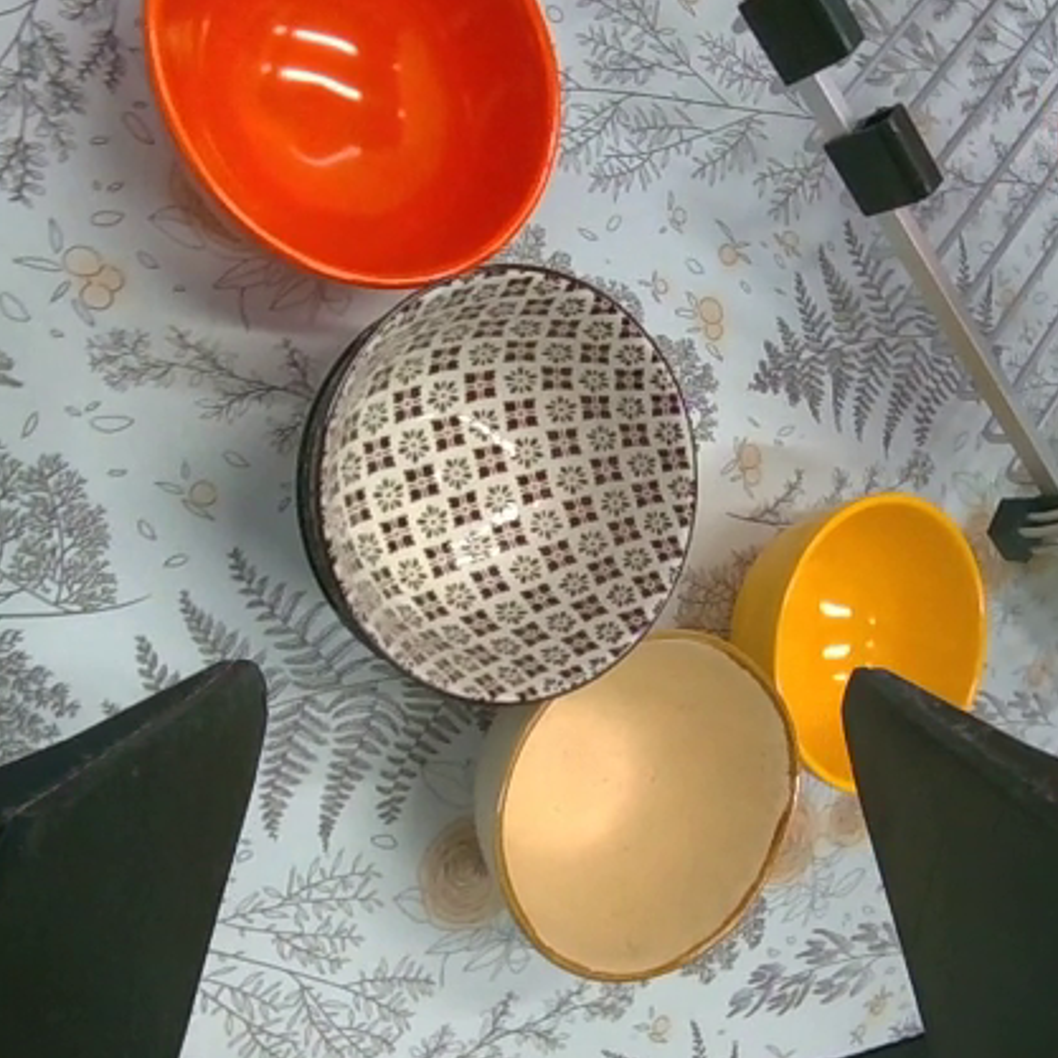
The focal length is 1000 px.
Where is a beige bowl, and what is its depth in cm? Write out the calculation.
Pixel: (635, 797)
Edges: (501, 884), (790, 737)
Size in pixels = √((790 − 501)² + (884 − 737)²) = 324 px
Real size ≈ 10.8 cm
Distance = focal length × real size ÷ size in pixels = 1000 × 10.8 ÷ 324 = 33.3 cm
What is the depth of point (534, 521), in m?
0.319
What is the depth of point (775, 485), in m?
0.409
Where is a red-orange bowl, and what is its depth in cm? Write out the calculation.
Pixel: (359, 100)
Edges: (166, 117), (559, 117)
Size in pixels = 559 − 166 = 393 px
Real size ≈ 10.6 cm
Distance = focal length × real size ÷ size in pixels = 1000 × 10.6 ÷ 393 = 27.0 cm
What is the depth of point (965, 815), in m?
0.106
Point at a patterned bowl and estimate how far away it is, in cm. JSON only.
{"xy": [498, 450], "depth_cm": 31.5}
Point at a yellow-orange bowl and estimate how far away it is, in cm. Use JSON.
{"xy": [866, 584], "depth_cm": 39.7}
